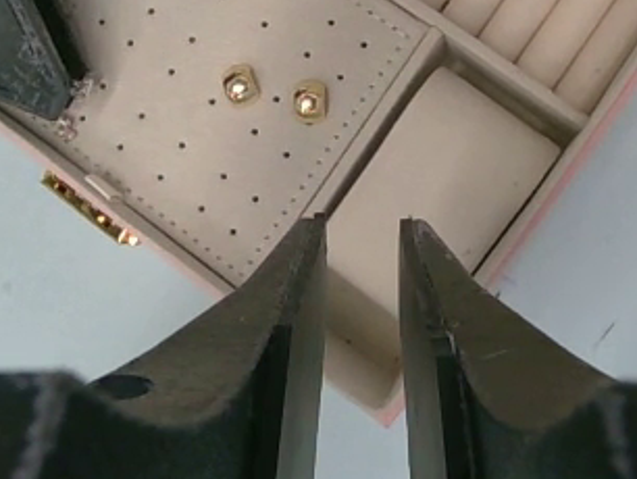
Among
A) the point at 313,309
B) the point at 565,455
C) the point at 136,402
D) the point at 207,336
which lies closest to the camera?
the point at 565,455

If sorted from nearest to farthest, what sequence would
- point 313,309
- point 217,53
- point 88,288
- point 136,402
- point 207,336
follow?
point 136,402 → point 207,336 → point 313,309 → point 217,53 → point 88,288

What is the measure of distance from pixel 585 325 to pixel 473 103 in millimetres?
113

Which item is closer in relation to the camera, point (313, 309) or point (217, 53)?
point (313, 309)

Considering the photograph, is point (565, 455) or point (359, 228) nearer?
point (565, 455)

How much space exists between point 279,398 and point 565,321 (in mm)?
238

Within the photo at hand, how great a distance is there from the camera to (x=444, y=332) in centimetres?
9.3

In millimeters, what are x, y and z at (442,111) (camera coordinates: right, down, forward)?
(35, -36, 227)

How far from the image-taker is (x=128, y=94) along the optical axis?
249mm

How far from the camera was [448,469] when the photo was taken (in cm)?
6.8

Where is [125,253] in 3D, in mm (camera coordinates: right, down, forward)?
(-76, 5, 333)

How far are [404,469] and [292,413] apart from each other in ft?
0.762

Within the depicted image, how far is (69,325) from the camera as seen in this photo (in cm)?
34.0

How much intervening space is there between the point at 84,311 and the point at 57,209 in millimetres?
43

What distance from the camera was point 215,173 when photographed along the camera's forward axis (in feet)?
0.804

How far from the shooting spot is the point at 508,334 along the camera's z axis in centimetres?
9.2

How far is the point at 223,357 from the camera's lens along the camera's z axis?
8.7 centimetres

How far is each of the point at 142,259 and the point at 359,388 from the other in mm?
131

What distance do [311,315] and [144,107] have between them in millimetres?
151

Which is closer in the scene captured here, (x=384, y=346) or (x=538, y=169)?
(x=538, y=169)

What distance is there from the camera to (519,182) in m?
0.223

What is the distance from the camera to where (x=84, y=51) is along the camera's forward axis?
25.2 cm

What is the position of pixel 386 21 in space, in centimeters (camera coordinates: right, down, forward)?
(2.0, -6.4, 23.4)
